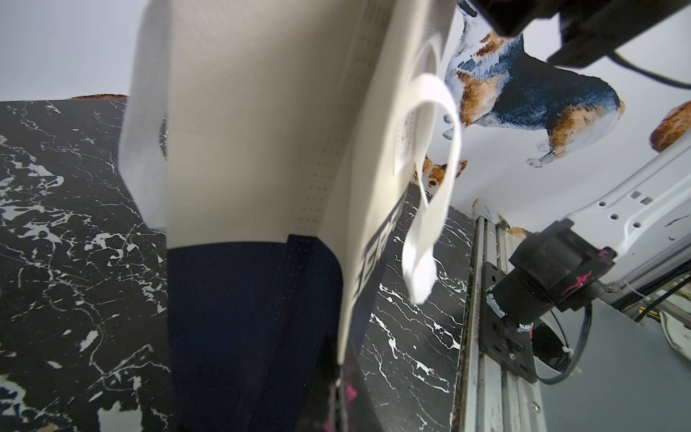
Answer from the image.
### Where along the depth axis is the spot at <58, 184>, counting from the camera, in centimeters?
27.9 centimeters

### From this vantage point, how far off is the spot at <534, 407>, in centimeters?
28.4 centimeters

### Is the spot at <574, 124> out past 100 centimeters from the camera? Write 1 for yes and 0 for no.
0

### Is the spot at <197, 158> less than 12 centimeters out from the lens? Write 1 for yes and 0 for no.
1

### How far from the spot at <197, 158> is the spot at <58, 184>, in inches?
14.0 inches

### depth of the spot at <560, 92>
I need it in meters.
0.479 meters

